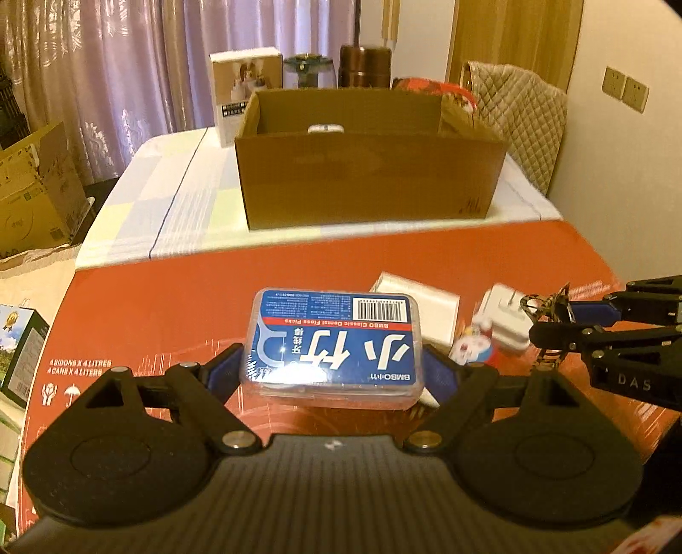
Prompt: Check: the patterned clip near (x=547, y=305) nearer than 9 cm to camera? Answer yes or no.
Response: no

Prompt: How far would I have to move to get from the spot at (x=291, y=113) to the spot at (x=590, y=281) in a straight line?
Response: ~53.2 cm

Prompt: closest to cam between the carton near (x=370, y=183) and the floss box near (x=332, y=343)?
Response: the floss box

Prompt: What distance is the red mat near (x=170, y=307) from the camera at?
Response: ~30.2 cm

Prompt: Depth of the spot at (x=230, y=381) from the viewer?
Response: ~11.9 cm

